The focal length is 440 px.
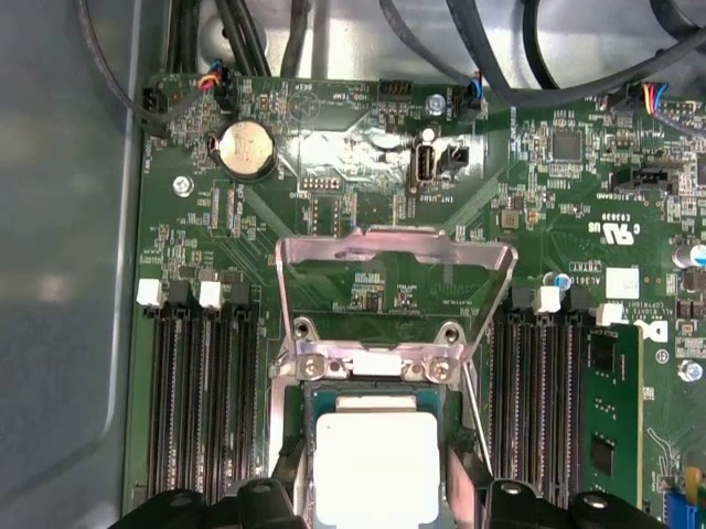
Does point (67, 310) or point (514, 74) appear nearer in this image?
point (67, 310)

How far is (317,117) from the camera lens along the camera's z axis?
0.167 meters

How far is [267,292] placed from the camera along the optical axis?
16.3 centimetres

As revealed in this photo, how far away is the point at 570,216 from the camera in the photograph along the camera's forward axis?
0.168m

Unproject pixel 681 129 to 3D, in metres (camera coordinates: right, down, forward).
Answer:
(0.120, -0.051, 0.157)

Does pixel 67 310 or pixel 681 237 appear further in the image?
pixel 681 237

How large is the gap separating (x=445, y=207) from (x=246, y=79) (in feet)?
0.297

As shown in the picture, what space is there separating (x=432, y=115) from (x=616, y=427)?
0.127 metres

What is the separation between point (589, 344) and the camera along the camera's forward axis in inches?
6.15

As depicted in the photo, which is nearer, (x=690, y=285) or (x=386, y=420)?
(x=386, y=420)

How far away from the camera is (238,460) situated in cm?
15.8

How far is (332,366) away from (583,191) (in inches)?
4.61

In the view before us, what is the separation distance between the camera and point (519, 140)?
16.9 cm

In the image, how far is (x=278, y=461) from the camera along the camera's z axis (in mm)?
127

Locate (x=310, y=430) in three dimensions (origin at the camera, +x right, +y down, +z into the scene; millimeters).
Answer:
(-15, 57, 154)

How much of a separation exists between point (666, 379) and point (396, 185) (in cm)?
12.8

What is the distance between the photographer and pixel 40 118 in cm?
11.2
